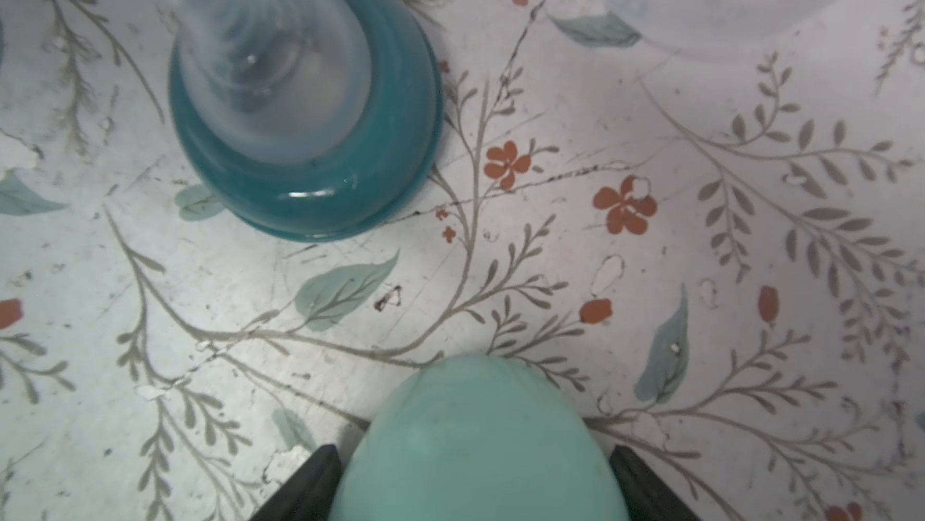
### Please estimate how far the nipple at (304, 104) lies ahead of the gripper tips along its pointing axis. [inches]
0.9 inches in the pointing direction.

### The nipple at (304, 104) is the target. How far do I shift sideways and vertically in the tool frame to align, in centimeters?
It's 3.9 centimeters to the left and 8.4 centimeters up.

